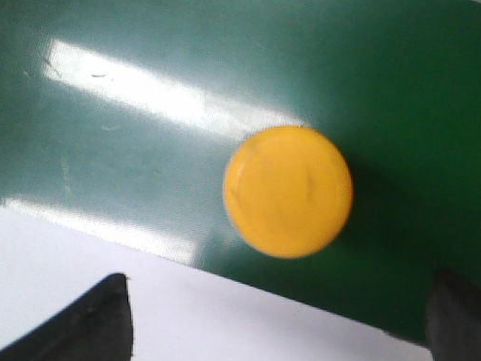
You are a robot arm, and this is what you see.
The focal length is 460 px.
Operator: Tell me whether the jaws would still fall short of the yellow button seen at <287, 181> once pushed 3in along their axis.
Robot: No
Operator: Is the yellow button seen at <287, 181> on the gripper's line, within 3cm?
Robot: Yes
